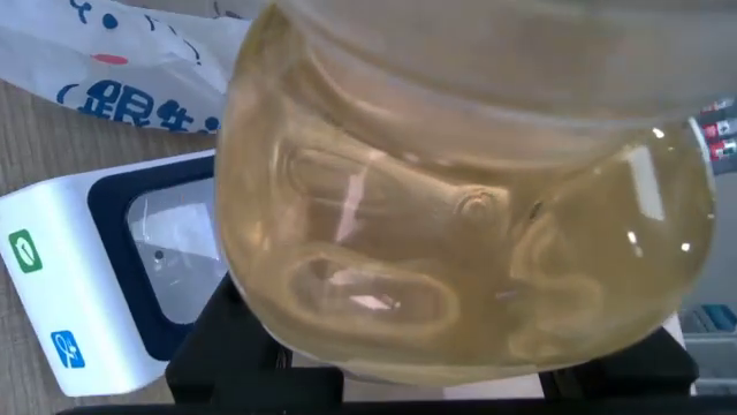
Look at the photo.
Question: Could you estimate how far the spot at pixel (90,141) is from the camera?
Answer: approximately 19.7 centimetres

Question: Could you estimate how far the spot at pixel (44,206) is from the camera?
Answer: approximately 13.7 centimetres

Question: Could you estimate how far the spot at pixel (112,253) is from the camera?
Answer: approximately 14.1 centimetres

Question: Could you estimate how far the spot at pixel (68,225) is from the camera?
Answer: approximately 13.5 centimetres

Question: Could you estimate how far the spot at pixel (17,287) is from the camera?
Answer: approximately 14.9 centimetres

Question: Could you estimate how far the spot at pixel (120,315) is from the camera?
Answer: approximately 13.7 centimetres

